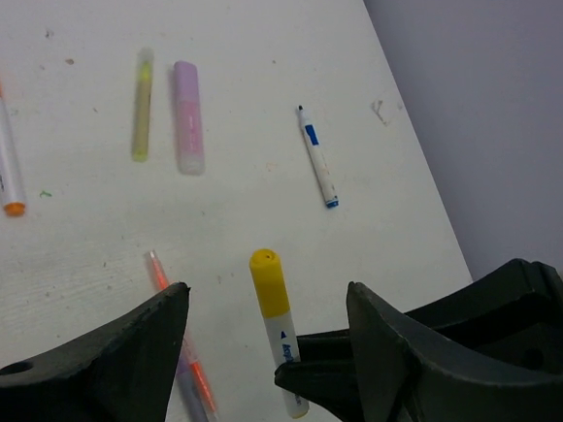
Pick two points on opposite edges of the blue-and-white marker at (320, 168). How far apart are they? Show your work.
True size: about 14.0 cm
Edges: (300, 105), (333, 207)
Size in the image = sqrt((333 - 300)^2 + (207 - 105)^2) = 107 px
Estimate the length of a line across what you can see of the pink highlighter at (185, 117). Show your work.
True size: about 2.2 cm
Edges: (177, 118), (200, 117)
Size in the image = sqrt((200 - 177)^2 + (118 - 117)^2) = 23 px
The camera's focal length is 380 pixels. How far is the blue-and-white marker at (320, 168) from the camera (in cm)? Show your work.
Distance = focal length * true size / size in the image = 380 * 14.0 / 107 = 49.7 cm
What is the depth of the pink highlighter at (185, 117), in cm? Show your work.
Distance = focal length * true size / size in the image = 380 * 2.2 / 23 = 36.3 cm
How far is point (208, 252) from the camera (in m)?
0.359
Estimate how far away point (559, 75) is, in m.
0.554
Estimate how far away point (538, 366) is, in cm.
13.0
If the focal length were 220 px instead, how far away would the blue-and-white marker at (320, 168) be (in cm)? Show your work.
Distance = focal length * true size / size in the image = 220 * 14.0 / 107 = 28.8 cm
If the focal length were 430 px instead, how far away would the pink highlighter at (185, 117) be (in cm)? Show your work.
Distance = focal length * true size / size in the image = 430 * 2.2 / 23 = 41.1 cm
